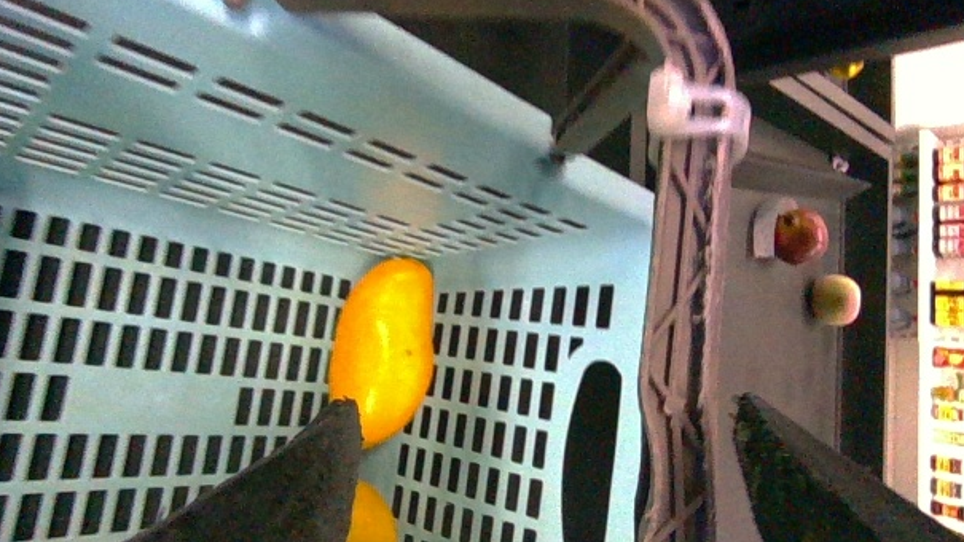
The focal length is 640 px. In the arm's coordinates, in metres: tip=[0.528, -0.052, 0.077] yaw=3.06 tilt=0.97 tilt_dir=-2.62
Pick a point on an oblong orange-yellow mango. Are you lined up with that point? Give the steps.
Oblong orange-yellow mango: at (381, 346)
Going straight down, the gripper lands at: (1, 305)
Gap right in the image ≈ 0.169 m
Gap up in the image ≈ -0.026 m
Image right, in the arm's axes = (cos(yaw), sin(yaw)) = (cos(3.06), sin(3.06)) = (-0.997, 0.082)
Image up, in the arm's axes = (-sin(yaw), cos(yaw)) = (-0.082, -0.997)
Move = gap right × image right + gap up × image up = 0.169 × (-0.997, 0.082) + (-0.026) × (-0.082, -0.997) = (-0.166, 0.040) m
Goal = tip + move = (0.528, -0.052) + (-0.166, 0.040) = (0.362, -0.012) m
Length of the move = √((-0.166)² + 0.040²) = 0.171 m
Lined up (within 0.02 m)? 0.171 ≥ 0.02, so no
